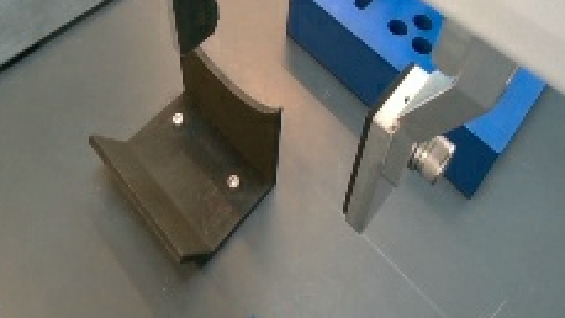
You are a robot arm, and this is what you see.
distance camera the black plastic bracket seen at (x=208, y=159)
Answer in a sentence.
In this image, the depth of the black plastic bracket seen at (x=208, y=159) is roughly 13.7 inches.
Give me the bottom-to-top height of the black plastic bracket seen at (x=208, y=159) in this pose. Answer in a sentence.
As it sits, the black plastic bracket seen at (x=208, y=159) is 2.4 inches tall.
